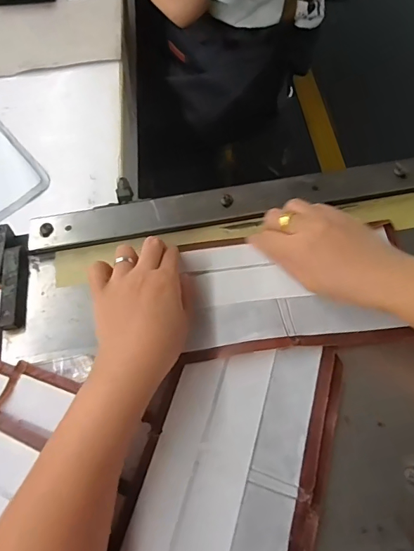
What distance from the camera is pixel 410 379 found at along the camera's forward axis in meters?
0.355

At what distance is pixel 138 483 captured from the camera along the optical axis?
1.045ft

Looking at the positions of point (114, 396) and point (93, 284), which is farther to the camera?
point (93, 284)

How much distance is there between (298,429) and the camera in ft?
1.103

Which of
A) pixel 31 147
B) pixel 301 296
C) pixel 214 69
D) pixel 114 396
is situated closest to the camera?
pixel 114 396

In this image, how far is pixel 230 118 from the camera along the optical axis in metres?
0.903

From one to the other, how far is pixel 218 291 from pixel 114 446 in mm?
155

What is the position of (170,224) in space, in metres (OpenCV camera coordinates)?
(-0.037, -0.052, 0.410)

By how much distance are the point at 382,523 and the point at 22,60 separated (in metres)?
0.828

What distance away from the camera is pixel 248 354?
0.362m

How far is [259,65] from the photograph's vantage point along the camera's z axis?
2.711 ft

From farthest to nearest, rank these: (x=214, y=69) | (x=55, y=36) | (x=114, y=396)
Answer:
(x=214, y=69)
(x=55, y=36)
(x=114, y=396)

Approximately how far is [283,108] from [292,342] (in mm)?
745

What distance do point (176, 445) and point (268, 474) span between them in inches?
2.79

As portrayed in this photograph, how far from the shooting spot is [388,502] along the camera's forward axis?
0.323 meters

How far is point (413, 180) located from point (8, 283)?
412mm

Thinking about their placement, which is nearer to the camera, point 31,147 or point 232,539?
point 232,539

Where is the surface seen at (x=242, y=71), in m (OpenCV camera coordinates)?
(0.073, -0.426, 0.829)

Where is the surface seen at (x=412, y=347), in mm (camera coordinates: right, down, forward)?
(174, 59, 366)

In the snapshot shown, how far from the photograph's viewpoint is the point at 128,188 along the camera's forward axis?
0.440 meters

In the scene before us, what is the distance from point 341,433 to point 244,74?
73.5 cm

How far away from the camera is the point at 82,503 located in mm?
274

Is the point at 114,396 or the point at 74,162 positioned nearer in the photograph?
the point at 114,396
